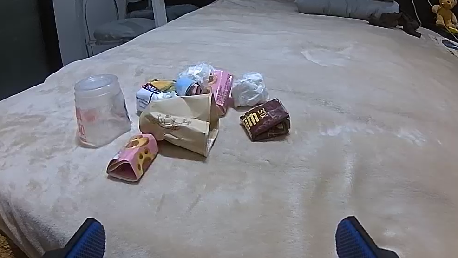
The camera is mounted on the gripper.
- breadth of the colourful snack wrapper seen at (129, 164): 34 millimeters
